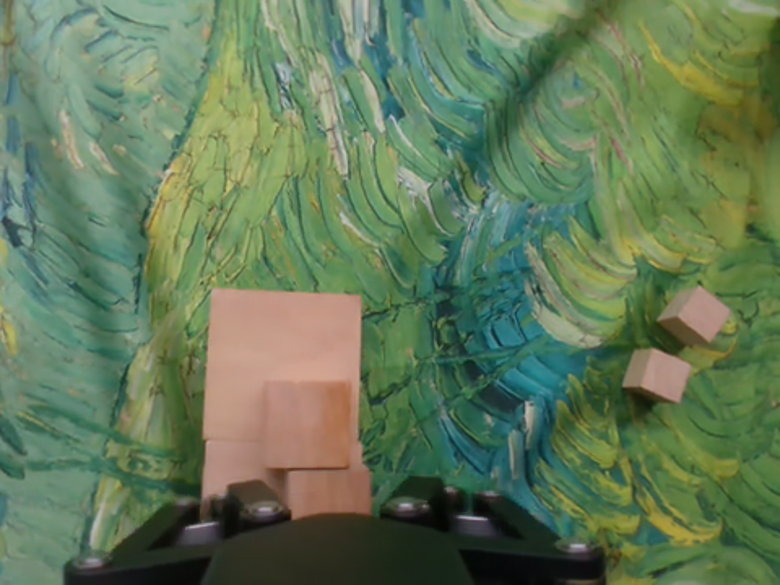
(1) Can I get the width of the small block at (307,433) in cm?
Solution: 2.9
(2) How far apart, point to point, are the small block at (307,433) and the smaller block at (658,372) in cm?
Solution: 18.4
(3) What distance separates the small block at (307,433) from the camera in cm?
Solution: 25.8
